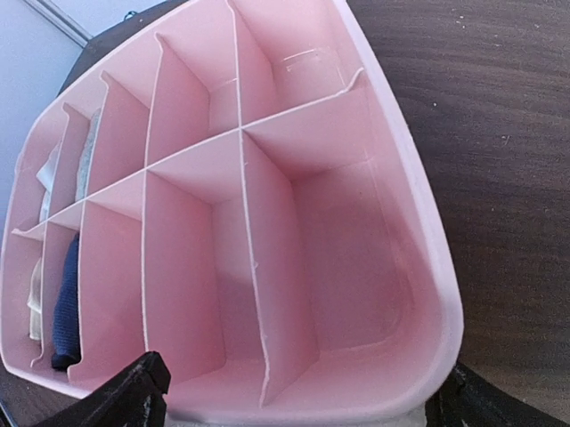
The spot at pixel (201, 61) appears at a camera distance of 207 millimetres.
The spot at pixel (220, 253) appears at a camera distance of 189 millimetres.
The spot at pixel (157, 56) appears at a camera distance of 194 millimetres.
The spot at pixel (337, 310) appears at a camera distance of 159 millimetres.
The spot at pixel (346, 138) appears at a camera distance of 150 millimetres.
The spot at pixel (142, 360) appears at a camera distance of 82 millimetres.
